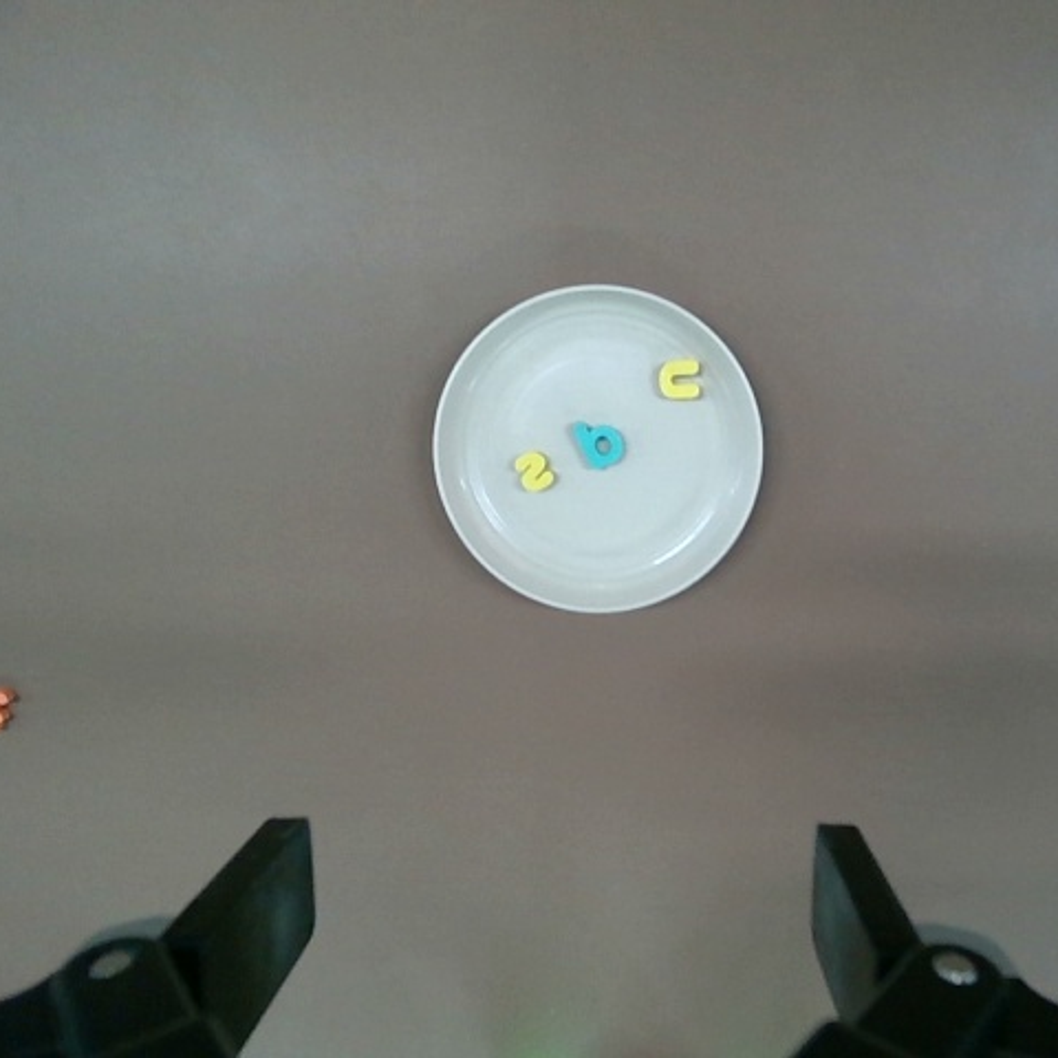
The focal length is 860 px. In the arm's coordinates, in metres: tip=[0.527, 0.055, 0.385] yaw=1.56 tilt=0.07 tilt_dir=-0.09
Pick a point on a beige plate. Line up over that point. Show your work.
Beige plate: at (622, 541)
Spot straight below the gripper: (607, 513)
Error right in the image ≈ 0.009 m
Error up in the image ≈ -0.018 m
Image right, in the arm's axes = (cos(yaw), sin(yaw)) = (cos(1.56), sin(1.56)) = (0.011, 1.000)
Image up, in the arm's axes = (-sin(yaw), cos(yaw)) = (-1.000, 0.011)
Move = error right × image right + error up × image up = 0.009 × (0.011, 1.000) + (-0.018) × (-1.000, 0.011) = (0.018, 0.009) m
New position = tip + move = (0.527, 0.055) + (0.018, 0.009) = (0.545, 0.064) m
Length of the move = √(0.018² + 0.009²) = 0.02012 m
Lined up already (within 0.02 m)? 0.02012 ≥ 0.02, so no
